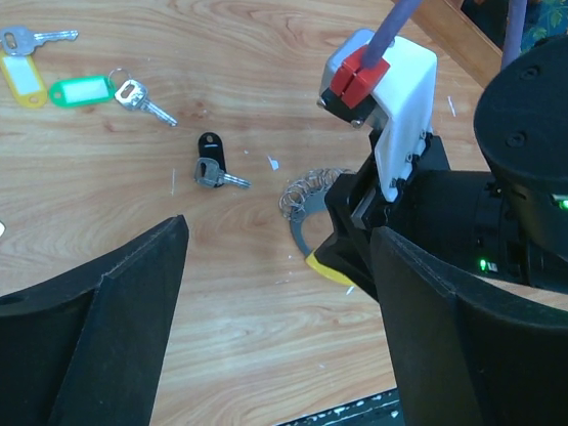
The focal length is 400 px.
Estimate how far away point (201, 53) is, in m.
0.360
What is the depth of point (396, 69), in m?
0.184
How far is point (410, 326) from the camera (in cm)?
10.4
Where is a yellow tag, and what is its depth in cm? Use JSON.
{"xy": [20, 73], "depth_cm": 29.6}
